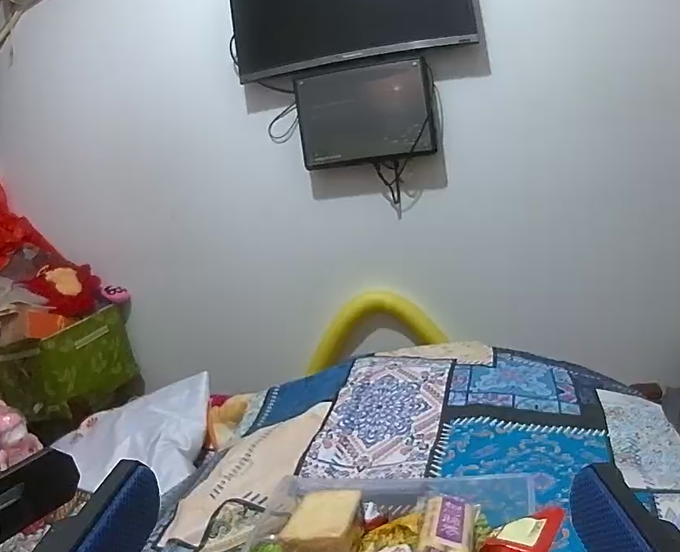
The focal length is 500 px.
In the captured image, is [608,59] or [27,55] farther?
[27,55]

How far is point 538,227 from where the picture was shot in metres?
1.39

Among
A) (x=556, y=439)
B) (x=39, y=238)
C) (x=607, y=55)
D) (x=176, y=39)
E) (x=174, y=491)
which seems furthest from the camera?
(x=39, y=238)

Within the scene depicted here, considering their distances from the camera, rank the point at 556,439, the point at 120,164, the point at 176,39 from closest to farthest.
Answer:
the point at 556,439 < the point at 176,39 < the point at 120,164

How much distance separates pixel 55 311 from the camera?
1.53 meters

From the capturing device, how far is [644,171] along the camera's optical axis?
1261mm

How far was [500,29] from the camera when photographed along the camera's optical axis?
1285 mm

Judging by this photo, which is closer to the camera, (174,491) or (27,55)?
(174,491)

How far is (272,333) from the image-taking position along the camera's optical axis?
1.71 metres

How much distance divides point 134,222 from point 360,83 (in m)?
0.97

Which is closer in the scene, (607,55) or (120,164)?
(607,55)

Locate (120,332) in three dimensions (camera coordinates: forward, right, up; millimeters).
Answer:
(1780, -849, -199)

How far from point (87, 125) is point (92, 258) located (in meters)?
0.53

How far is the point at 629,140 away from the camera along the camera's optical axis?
4.112 feet

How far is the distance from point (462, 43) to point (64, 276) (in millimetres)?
1557

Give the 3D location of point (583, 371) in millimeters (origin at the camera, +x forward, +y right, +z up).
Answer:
(767, 417, -156)

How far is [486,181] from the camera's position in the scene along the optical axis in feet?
4.61

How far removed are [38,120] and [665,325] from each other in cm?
249.8

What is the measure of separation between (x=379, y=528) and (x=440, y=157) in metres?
1.21

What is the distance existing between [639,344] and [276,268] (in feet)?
3.99

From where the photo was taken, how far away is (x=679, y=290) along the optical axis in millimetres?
1302

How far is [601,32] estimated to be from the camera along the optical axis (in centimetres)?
120.1

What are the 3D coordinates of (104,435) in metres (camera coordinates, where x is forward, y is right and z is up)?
(1.053, -0.569, -0.365)
